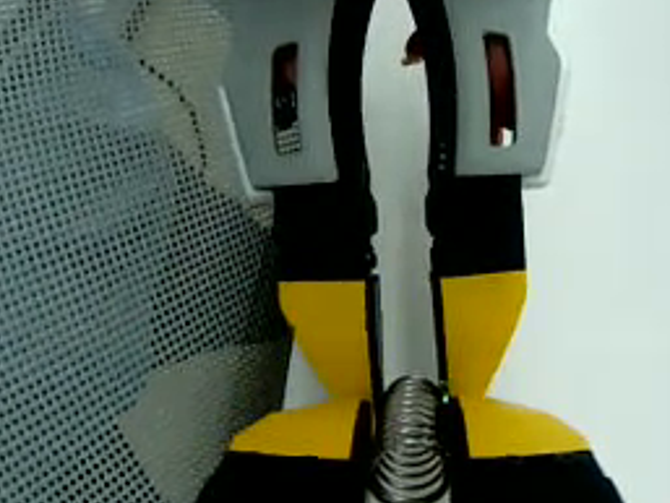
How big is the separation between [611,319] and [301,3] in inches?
6.50

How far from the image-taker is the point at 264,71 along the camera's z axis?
0.126 meters

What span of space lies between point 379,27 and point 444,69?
20.6 cm

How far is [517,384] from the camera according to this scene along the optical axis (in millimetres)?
198

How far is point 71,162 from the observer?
0.724 feet

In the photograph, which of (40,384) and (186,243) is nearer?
(40,384)

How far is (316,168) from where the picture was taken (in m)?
0.127

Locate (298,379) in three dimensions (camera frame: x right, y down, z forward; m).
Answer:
(-0.016, 0.052, 0.221)

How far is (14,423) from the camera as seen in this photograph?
0.598 ft

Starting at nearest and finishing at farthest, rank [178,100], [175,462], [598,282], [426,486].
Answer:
1. [426,486]
2. [598,282]
3. [175,462]
4. [178,100]

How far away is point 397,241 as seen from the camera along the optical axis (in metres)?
0.240

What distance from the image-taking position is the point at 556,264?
0.705 feet

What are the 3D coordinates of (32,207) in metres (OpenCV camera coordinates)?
(-0.126, -0.012, 0.205)

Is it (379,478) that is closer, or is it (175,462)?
(379,478)

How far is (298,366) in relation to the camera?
22.4 cm

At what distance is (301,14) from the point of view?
12.2 cm

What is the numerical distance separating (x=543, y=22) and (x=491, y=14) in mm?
13

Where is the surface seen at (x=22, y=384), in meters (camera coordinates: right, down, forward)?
(-0.123, 0.057, 0.188)

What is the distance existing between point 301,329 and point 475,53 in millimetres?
78

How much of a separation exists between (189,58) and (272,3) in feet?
0.524

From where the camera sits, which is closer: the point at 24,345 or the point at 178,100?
the point at 24,345

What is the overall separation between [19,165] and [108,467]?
0.128 meters

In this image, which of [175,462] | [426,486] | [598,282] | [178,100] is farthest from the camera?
[178,100]
